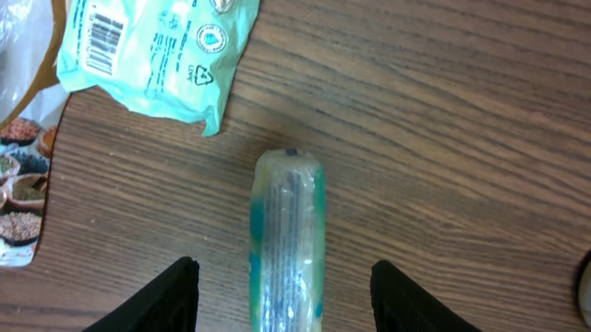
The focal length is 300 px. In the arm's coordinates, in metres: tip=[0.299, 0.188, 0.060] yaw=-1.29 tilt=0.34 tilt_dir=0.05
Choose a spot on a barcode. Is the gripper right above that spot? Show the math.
Barcode: pixel (105, 31)
Going straight down, the gripper lands at: (289, 254)
Gap right in the image ≈ -0.079 m
Gap up in the image ≈ 0.087 m
Image right, in the arm's axes = (cos(yaw), sin(yaw)) = (cos(-1.29), sin(-1.29)) = (0.277, -0.961)
Image up, in the arm's axes = (-sin(yaw), cos(yaw)) = (0.961, 0.277)
Move = gap right × image right + gap up × image up = -0.079 × (0.277, -0.961) + 0.087 × (0.961, 0.277) = (0.062, 0.100) m
Goal = tip + move = (0.299, 0.188) + (0.062, 0.100) = (0.361, 0.288) m
Distance to move = √(0.062² + 0.100²) = 0.118 m
Lined up (within 0.02 m)? 0.118 ≥ 0.02, so no
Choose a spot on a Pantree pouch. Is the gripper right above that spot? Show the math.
Pantree pouch: pixel (154, 49)
Going straight down, the gripper lands at: (289, 254)
Gap right in the image ≈ -0.058 m
Gap up in the image ≈ 0.080 m
Image right, in the arm's axes = (cos(yaw), sin(yaw)) = (cos(-1.29), sin(-1.29)) = (0.277, -0.961)
Image up, in the arm's axes = (-sin(yaw), cos(yaw)) = (0.961, 0.277)
Move = gap right × image right + gap up × image up = -0.058 × (0.277, -0.961) + 0.080 × (0.961, 0.277) = (0.061, 0.078) m
Goal = tip + move = (0.299, 0.188) + (0.061, 0.078) = (0.360, 0.266) m
Distance to move = √(0.061² + 0.078²) = 0.099 m
Lined up (within 0.02 m)? 0.099 ≥ 0.02, so no
